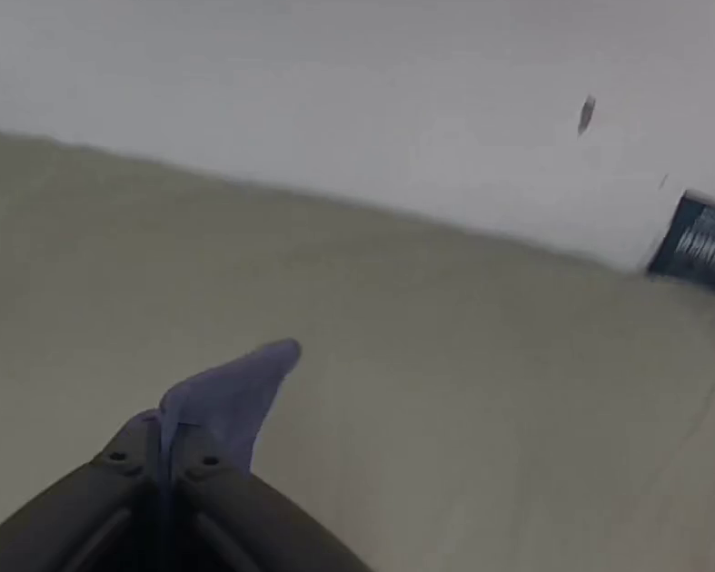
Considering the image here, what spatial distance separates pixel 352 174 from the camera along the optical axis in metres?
0.728

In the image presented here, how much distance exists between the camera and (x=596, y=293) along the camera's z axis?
0.665m

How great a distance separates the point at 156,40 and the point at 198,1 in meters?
0.084

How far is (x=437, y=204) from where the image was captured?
2.472 feet

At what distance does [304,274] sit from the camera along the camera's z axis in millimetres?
537

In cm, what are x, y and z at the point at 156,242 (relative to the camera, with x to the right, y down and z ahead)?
(-20.8, -4.3, 51.0)

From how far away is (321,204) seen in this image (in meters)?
0.664

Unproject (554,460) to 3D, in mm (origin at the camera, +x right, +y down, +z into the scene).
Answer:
(178, 150, 428)

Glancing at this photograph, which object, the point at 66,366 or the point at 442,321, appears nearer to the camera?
the point at 66,366

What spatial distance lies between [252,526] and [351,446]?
32.4cm

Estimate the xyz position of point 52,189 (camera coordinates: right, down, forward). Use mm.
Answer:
(-363, -112, 535)

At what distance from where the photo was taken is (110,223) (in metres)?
0.514

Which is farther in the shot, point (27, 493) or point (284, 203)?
point (284, 203)

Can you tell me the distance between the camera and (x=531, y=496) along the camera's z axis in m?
0.394

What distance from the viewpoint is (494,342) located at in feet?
1.740

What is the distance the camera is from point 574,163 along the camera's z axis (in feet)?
2.344

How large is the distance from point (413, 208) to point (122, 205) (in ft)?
1.351

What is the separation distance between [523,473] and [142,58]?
67.7 cm

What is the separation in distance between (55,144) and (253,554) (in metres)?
0.743

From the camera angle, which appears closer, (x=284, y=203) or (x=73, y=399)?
(x=73, y=399)

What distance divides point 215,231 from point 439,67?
35.9cm

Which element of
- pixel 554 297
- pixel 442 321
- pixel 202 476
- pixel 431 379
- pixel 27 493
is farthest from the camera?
pixel 554 297

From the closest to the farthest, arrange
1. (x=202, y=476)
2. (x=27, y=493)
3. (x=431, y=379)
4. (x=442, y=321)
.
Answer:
1. (x=202, y=476)
2. (x=27, y=493)
3. (x=431, y=379)
4. (x=442, y=321)
